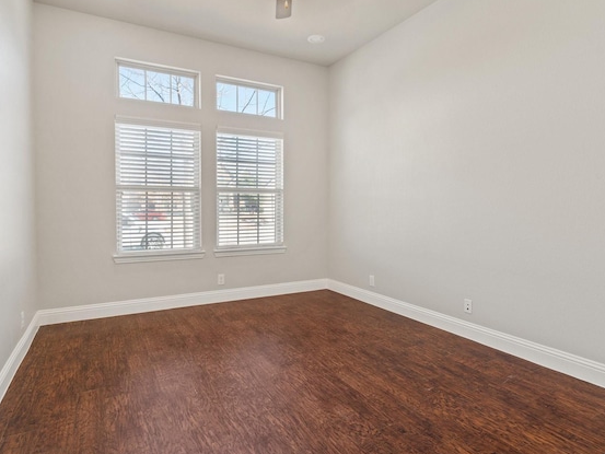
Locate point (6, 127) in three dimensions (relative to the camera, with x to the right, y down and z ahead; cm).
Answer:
(-205, -69, 236)

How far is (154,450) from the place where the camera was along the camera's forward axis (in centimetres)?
171

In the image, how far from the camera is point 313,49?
4437mm

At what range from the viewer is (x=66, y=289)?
354cm

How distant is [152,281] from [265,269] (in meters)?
1.39

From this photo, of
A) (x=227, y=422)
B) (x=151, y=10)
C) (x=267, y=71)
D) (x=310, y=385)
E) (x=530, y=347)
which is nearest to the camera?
(x=227, y=422)

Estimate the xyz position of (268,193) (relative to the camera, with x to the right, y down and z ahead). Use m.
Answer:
(-0.45, -0.45, 4.66)

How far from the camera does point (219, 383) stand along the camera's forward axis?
2.37m

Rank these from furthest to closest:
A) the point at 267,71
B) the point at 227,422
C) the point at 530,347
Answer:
the point at 267,71 > the point at 530,347 > the point at 227,422

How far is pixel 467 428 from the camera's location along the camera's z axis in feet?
6.36

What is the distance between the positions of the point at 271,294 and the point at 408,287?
1.76m

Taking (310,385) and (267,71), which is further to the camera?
(267,71)

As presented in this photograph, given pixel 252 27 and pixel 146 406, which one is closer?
pixel 146 406

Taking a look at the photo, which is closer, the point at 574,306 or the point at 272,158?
the point at 574,306

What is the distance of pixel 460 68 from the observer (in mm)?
3257

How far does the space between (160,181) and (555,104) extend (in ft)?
12.1

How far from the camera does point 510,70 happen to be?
2.86 m

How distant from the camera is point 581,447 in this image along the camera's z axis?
5.91 feet

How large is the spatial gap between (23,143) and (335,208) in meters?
3.52

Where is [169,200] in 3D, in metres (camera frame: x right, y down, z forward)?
(-1.53, -0.30, 3.99)

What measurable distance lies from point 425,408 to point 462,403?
25 centimetres

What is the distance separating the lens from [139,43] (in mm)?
3766

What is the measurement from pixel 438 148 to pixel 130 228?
10.9 ft
